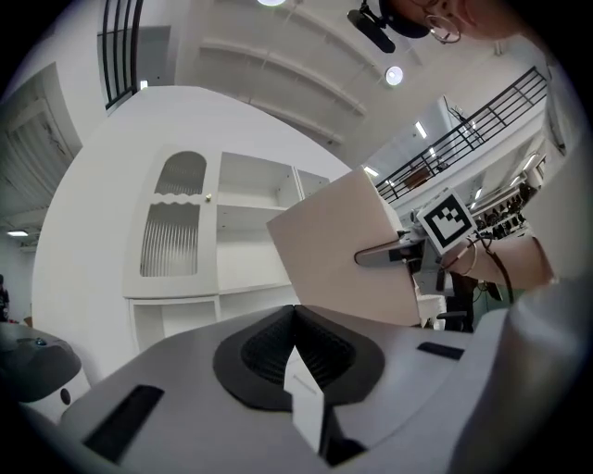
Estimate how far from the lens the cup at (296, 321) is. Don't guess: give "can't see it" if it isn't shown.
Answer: can't see it
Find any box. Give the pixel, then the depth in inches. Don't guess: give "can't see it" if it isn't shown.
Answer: (343, 255), 9.8in
